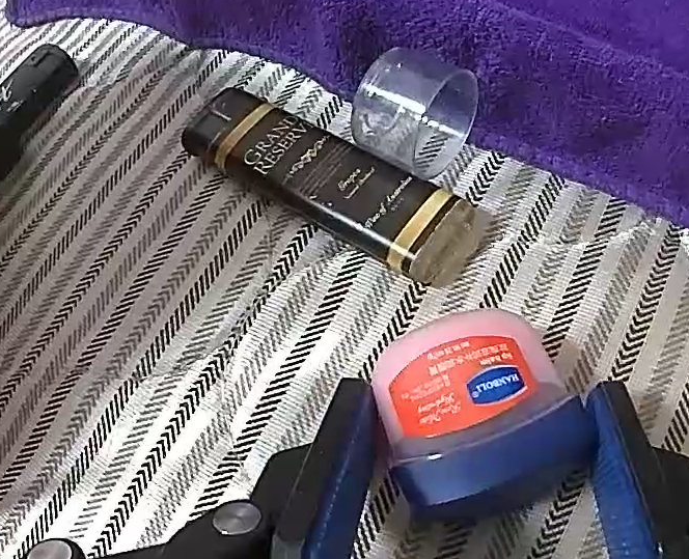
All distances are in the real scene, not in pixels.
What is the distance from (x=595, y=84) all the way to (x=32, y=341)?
150mm

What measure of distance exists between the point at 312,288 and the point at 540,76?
6.9 centimetres

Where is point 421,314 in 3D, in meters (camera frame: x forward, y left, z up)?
(0.138, -0.017, -0.008)

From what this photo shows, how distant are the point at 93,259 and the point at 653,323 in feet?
0.459

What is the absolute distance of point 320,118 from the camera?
0.170m

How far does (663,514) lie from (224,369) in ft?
0.317

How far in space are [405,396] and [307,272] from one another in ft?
0.153

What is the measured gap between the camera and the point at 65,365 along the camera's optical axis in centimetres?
15.0

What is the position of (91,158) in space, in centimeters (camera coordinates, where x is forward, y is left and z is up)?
(18.3, 7.9, 3.5)

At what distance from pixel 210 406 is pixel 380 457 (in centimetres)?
4.0

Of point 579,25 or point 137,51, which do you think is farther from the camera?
point 137,51

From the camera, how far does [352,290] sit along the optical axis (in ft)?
0.473

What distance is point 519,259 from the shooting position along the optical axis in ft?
0.456

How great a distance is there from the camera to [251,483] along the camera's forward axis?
127 mm

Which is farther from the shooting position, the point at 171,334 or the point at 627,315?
the point at 171,334

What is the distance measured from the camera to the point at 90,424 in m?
0.141

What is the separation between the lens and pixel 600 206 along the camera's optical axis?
141 millimetres

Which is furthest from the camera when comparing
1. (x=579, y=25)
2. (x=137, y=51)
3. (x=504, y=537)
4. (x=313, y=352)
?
(x=137, y=51)

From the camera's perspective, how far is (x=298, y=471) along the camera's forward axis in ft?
0.307

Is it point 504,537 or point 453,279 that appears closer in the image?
point 504,537

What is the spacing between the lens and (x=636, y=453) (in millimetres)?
88

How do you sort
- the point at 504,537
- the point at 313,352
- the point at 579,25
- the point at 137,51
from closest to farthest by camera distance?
the point at 504,537 → the point at 313,352 → the point at 579,25 → the point at 137,51

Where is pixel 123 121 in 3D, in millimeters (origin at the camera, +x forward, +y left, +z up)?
(187, 70, 47)
